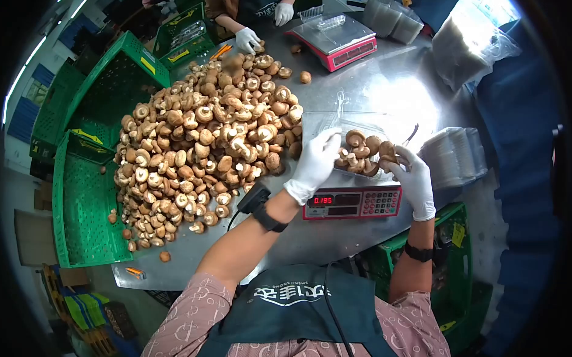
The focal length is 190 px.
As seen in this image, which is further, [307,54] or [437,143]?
[307,54]

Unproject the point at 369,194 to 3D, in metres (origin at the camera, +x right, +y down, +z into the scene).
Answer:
(0.235, 0.045, 0.491)

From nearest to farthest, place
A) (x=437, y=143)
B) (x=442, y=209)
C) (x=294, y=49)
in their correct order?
(x=437, y=143) → (x=442, y=209) → (x=294, y=49)

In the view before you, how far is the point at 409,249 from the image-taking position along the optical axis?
0.32 meters

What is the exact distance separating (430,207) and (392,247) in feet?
0.80

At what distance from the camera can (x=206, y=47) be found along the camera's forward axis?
737 mm

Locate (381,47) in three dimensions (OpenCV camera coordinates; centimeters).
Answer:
(47.9, -64.2, 66.3)

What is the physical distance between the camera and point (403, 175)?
328 millimetres

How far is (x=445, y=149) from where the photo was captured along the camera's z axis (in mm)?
383

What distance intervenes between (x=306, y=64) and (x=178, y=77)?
0.67 meters

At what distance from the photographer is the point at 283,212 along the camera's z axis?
32.0cm

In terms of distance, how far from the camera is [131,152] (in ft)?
1.45

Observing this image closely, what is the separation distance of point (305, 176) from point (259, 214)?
102 millimetres

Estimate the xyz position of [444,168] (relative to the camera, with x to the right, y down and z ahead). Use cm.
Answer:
(45.7, -2.6, 39.5)

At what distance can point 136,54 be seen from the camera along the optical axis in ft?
1.51

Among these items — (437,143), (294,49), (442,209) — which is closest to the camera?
(437,143)

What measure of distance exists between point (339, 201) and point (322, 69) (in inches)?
21.24

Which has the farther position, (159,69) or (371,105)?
(159,69)

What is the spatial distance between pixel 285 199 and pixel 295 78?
557mm

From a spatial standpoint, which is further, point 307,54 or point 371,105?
point 307,54

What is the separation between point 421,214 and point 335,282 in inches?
8.40

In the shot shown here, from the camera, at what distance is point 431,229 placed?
28.2cm

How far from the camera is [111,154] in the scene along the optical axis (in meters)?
0.68
